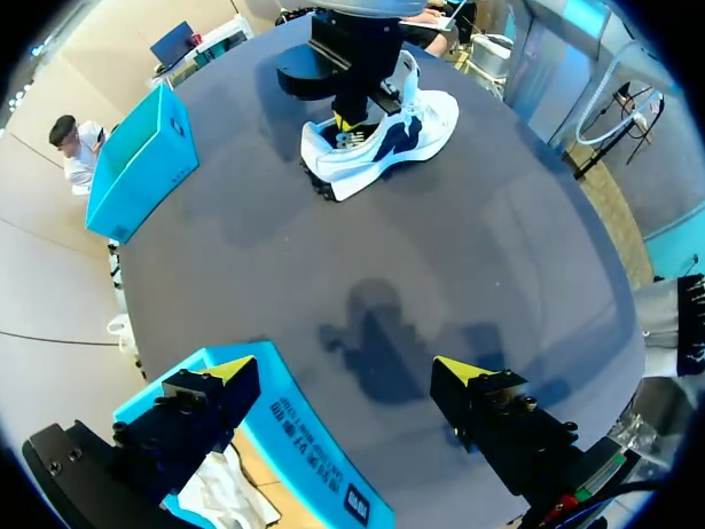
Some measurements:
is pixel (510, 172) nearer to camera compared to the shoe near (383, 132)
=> No.
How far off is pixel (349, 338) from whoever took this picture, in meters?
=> 0.311
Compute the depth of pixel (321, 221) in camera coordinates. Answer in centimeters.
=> 35.4
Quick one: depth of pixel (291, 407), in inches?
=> 10.0
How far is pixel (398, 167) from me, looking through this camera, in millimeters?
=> 359
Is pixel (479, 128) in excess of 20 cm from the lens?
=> Yes.
